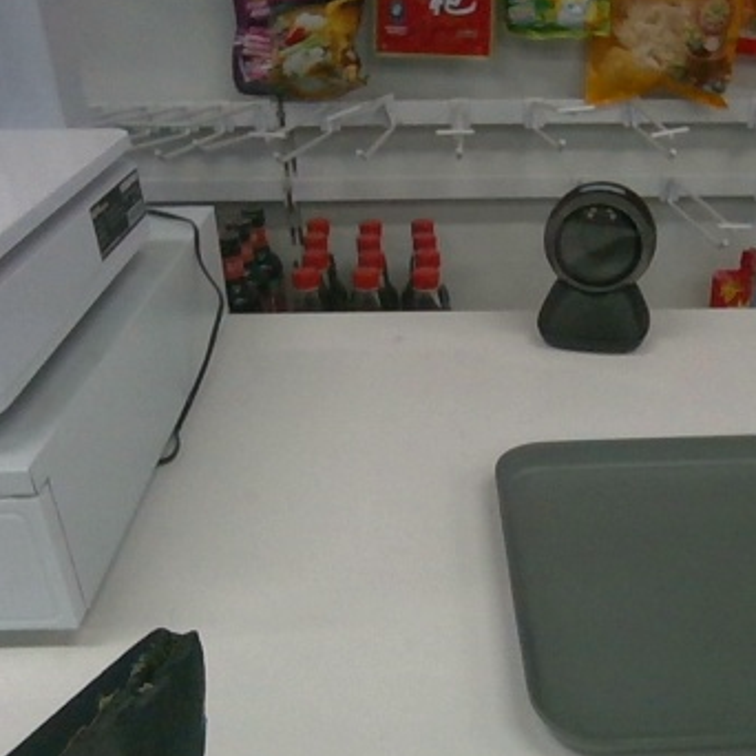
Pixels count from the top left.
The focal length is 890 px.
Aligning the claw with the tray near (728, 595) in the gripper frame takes 12.9 centimetres to the right and 24.3 centimetres down.
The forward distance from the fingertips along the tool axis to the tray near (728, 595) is 29.7 centimetres.
